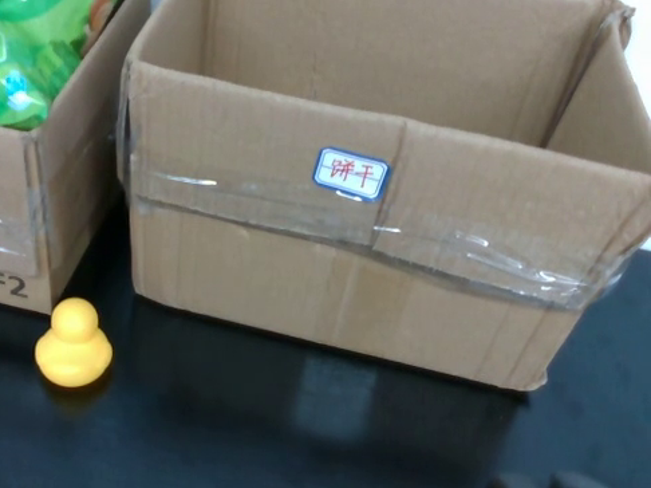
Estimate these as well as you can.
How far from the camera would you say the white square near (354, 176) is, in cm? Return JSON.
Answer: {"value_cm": 43.6}
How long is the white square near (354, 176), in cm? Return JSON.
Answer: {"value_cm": 3.8}
